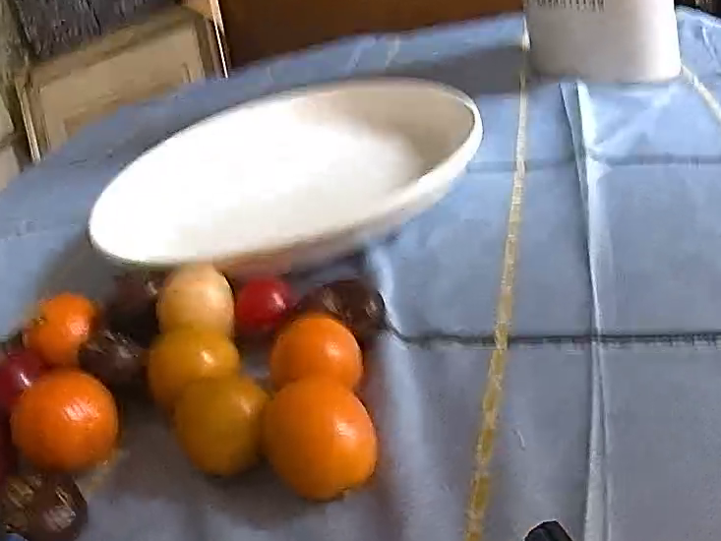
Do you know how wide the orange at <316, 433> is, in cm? 3.6 cm wide.
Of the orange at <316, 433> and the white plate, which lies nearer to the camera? The orange sits closer.
